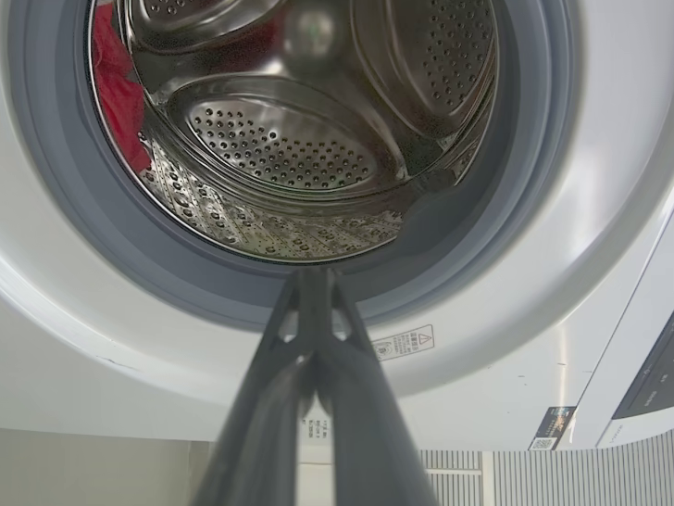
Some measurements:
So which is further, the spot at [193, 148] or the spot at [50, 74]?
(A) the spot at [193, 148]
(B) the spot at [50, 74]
A
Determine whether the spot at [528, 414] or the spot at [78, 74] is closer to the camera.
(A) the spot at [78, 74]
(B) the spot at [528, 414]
A
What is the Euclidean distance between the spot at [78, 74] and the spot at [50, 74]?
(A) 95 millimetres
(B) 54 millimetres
B
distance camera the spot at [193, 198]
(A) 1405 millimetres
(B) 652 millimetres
B
